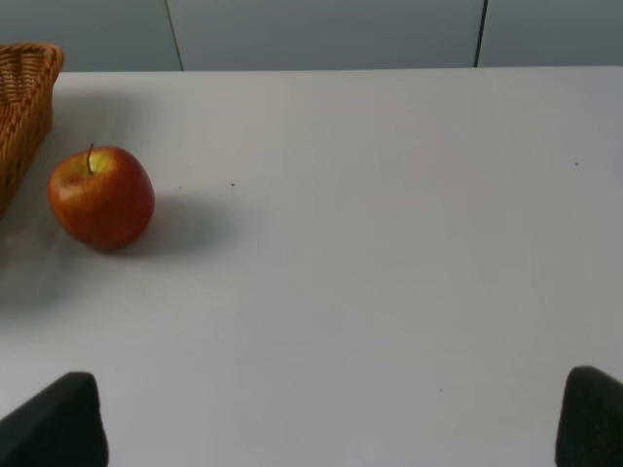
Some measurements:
> In this picture, how far from the camera is the spot at pixel (109,242)?
About 49.4 cm from the camera.
> How far does the camera sit from the apple?
47.0 cm, roughly.
